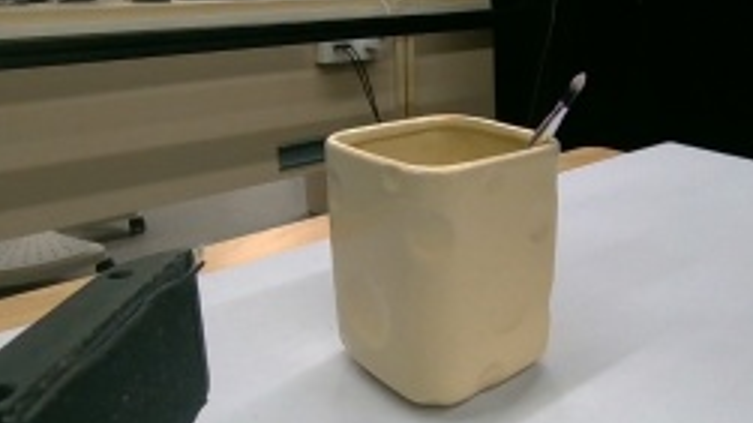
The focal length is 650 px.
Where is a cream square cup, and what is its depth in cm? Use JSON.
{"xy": [439, 181], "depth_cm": 23.6}
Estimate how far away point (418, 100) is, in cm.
171.0
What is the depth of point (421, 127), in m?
0.32
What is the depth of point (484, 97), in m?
1.83
